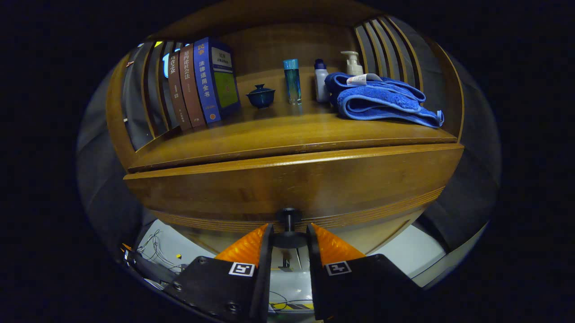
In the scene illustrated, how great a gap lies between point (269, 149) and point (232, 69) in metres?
0.413

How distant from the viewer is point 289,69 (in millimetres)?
275

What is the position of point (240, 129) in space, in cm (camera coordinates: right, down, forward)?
(-6.6, -5.8, 18.2)

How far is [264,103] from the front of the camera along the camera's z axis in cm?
31.7

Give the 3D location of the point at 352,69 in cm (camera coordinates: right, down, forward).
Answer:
(16.0, -29.0, 27.0)

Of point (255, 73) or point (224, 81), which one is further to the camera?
point (255, 73)

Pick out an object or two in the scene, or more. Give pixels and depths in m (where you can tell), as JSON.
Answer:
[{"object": "pump bottle", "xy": [353, 63], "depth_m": 0.262}, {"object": "small lidded blue cup", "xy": [260, 95], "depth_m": 0.295}, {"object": "folded blue towel", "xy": [382, 101], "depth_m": 0.142}, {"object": "white bottle", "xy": [320, 80], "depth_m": 0.286}, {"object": "blue tube", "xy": [292, 80], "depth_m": 0.301}, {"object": "countertop", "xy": [278, 134]}]

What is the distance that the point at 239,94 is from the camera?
394 mm

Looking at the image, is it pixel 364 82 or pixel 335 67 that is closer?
pixel 364 82

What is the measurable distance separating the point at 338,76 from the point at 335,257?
0.245 m

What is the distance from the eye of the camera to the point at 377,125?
0.147 metres

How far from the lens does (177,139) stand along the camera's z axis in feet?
0.683

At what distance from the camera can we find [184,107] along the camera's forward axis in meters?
0.246

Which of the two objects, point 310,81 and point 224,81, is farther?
point 310,81

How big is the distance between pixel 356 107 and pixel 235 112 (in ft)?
0.957

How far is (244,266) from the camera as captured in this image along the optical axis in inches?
2.36

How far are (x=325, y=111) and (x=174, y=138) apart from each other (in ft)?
0.964

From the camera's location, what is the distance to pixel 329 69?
1.113 ft
